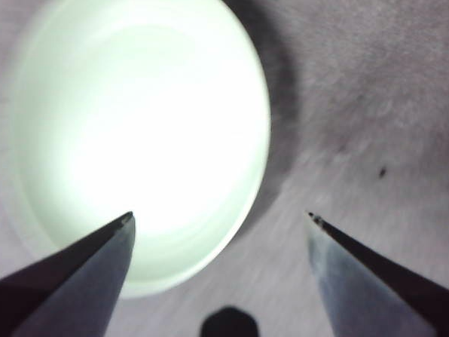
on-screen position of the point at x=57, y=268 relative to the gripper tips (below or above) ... below
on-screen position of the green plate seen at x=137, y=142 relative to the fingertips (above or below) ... above
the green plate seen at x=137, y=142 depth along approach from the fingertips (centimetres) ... 11
